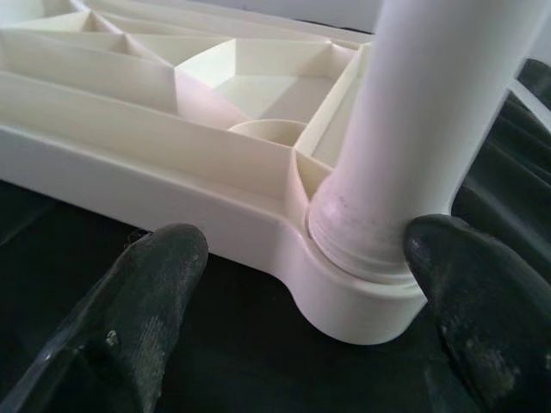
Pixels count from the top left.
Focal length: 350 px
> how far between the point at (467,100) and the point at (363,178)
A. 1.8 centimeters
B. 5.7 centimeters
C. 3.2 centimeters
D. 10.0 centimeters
C
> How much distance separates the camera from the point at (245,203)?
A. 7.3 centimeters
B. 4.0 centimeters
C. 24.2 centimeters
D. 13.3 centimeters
D
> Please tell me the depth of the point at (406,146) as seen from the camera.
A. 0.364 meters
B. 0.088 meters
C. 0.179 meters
B
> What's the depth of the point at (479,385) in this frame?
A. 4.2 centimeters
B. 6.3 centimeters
B
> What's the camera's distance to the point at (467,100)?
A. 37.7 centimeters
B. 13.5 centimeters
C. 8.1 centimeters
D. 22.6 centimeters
C
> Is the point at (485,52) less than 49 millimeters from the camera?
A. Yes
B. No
B
